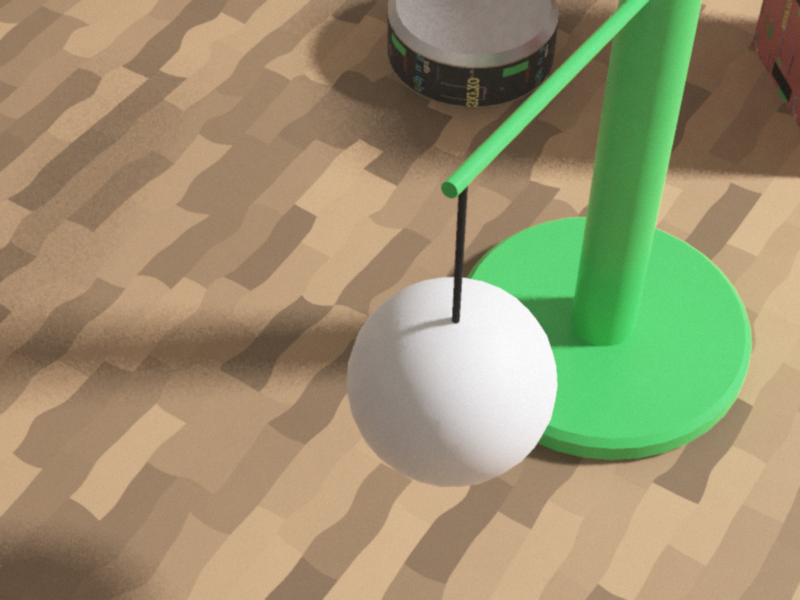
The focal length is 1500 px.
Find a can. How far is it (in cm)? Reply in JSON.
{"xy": [472, 48], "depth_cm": 72.0}
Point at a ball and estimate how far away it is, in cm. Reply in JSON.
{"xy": [451, 382], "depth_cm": 44.5}
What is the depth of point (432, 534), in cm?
59.0
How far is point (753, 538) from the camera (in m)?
0.59
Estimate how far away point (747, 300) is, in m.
0.67
